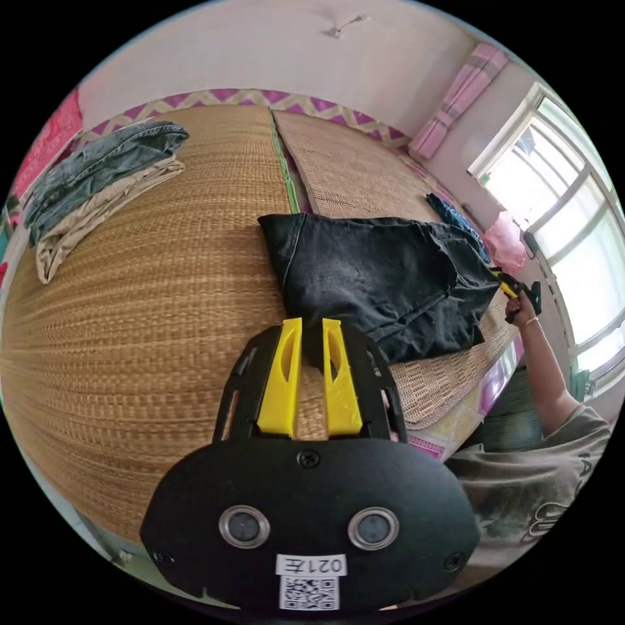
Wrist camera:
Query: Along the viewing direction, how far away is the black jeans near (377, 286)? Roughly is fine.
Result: Close to 0.33 m.
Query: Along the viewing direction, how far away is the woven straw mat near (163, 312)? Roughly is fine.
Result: Close to 0.20 m.
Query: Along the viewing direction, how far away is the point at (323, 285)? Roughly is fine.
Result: Close to 0.28 m.
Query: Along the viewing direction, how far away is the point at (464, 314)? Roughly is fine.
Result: Close to 0.39 m.
